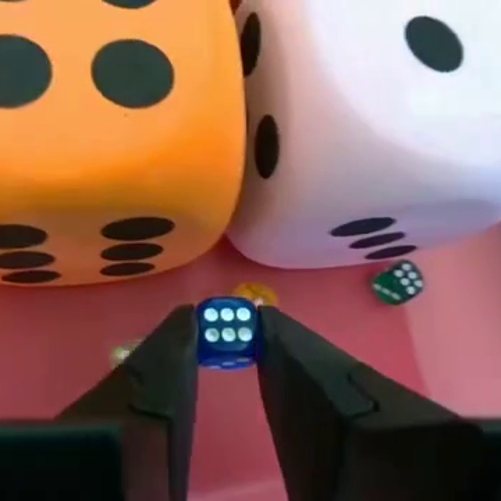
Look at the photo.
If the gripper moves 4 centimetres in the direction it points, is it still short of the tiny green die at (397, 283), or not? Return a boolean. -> true
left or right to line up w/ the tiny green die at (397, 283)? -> Right.
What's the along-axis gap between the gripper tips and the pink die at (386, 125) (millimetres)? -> Roughly 17 millimetres.
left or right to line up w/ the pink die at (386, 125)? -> Right.
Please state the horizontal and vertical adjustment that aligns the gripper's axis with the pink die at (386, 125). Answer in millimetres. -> Move 37 millimetres to the right and 45 millimetres up.
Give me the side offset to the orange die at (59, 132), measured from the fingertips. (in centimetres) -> Probably 3.6 centimetres to the left.
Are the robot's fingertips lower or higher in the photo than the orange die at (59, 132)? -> In the photo, the robot's fingertips appear lower than the orange die at (59, 132).
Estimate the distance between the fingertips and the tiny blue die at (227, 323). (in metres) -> I'd put it at 0.011 metres.
